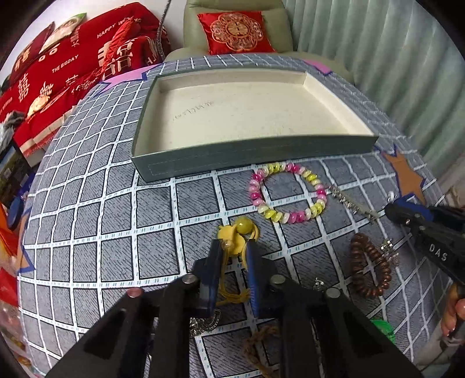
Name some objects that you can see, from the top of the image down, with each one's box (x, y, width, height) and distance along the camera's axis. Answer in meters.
- shallow gray box: [132, 67, 245, 115]; 0.206 m
- colorful beaded bracelet: [248, 162, 79, 62]; 0.157 m
- brown coiled hair tie: [350, 233, 42, 65]; 0.128 m

